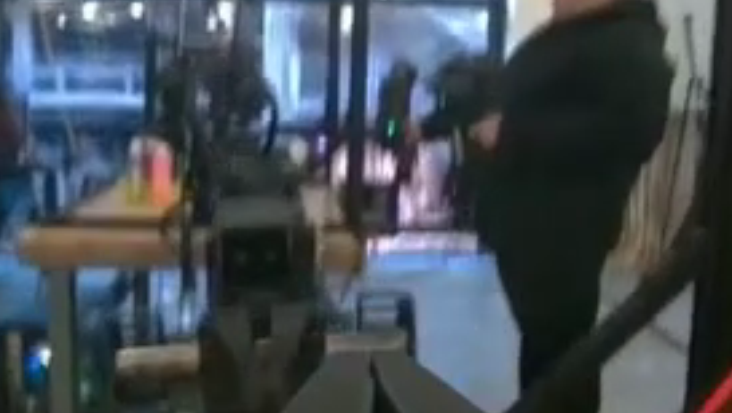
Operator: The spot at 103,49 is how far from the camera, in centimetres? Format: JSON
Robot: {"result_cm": 422.9}
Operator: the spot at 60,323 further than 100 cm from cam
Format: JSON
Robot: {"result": true}
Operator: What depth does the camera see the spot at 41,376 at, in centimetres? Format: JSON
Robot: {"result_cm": 244.8}
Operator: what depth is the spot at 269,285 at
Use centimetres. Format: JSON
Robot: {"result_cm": 52.5}
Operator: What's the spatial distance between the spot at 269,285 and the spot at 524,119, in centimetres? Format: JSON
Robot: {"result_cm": 143.6}
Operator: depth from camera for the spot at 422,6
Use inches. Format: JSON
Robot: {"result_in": 169.8}
